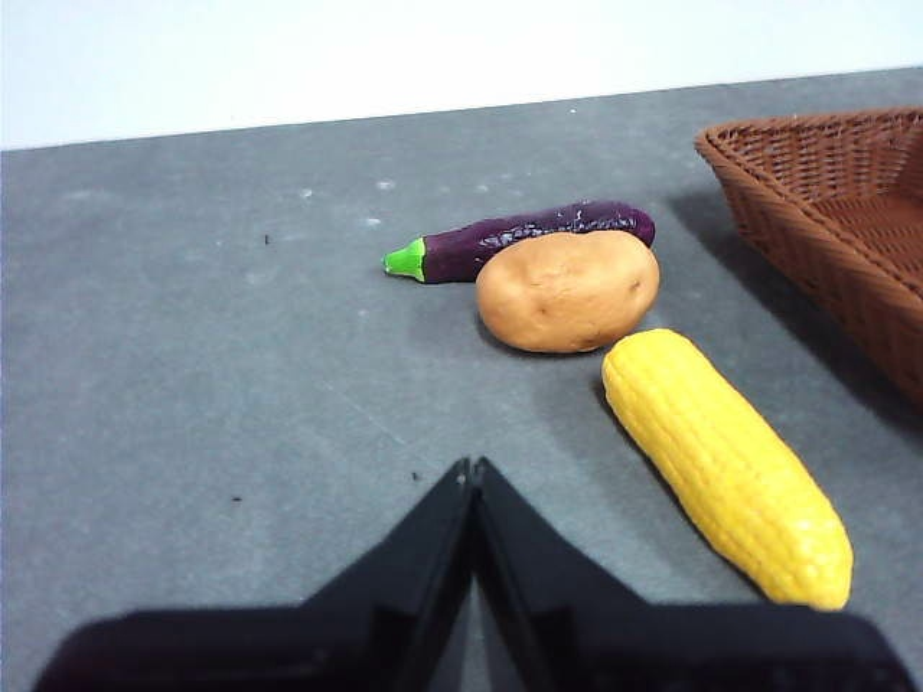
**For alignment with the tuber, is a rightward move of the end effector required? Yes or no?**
Yes

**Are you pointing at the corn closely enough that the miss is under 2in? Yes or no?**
No

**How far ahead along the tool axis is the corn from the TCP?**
Roughly 3.5in

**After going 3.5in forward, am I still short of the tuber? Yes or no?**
Yes

